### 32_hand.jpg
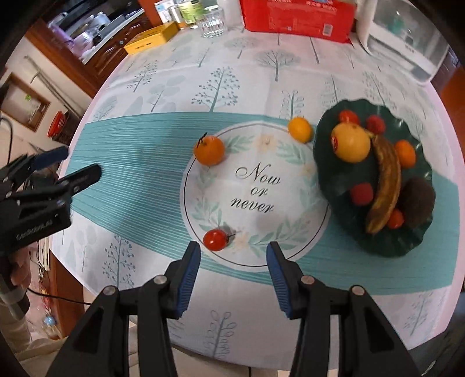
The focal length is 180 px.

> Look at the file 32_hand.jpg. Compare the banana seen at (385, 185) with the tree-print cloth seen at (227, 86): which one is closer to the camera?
The banana.
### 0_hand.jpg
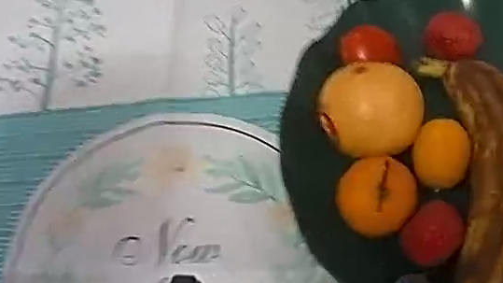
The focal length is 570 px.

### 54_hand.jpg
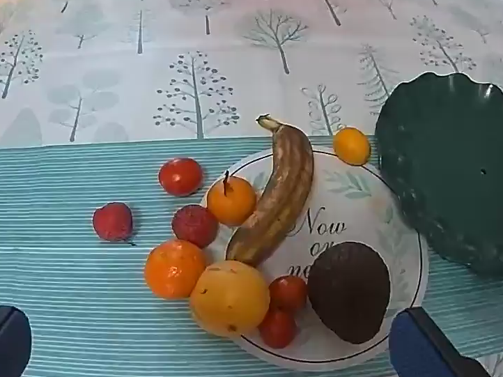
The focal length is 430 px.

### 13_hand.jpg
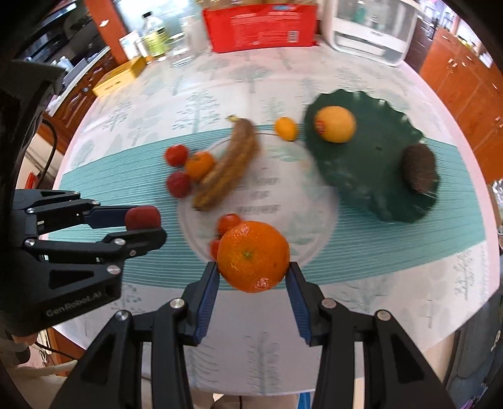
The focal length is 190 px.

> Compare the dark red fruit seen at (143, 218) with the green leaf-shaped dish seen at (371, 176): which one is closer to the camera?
The dark red fruit.
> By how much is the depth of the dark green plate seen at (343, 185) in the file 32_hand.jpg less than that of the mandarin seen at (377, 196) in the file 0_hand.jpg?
72 mm.
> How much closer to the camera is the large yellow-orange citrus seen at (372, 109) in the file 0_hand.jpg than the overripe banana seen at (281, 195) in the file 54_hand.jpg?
53 mm.
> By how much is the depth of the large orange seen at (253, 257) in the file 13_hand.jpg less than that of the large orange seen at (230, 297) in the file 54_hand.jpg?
173 mm.
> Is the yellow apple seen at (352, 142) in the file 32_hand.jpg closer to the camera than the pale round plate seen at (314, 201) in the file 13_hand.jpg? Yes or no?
Yes.
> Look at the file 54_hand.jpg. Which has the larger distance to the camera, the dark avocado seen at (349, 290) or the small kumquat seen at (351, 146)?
The small kumquat.
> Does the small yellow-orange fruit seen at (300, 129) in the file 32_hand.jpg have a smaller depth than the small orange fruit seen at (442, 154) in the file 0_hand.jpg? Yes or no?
Yes.
